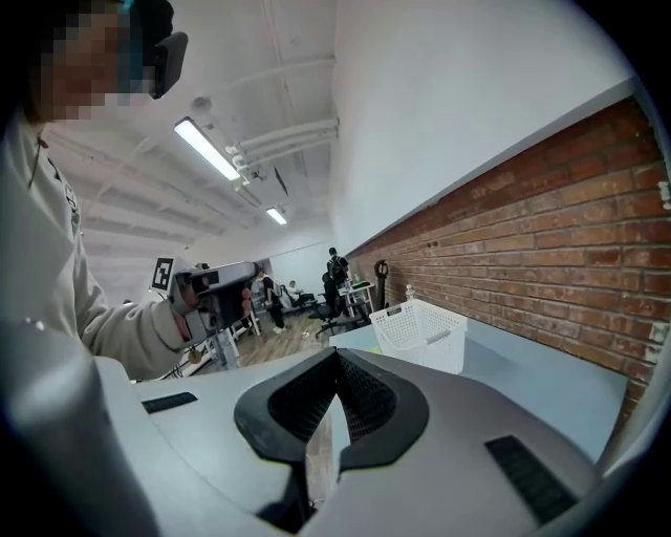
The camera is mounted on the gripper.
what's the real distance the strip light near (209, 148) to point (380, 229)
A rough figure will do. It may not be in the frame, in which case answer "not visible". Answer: 2.0 meters
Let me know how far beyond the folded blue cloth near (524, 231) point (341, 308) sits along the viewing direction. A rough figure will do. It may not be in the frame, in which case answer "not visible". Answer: not visible
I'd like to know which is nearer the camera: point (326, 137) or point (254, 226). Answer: point (326, 137)
